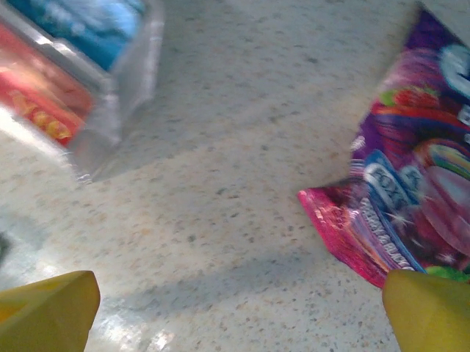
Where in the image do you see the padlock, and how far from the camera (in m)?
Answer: Not in this picture.
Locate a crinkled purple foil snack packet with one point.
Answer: (411,169)
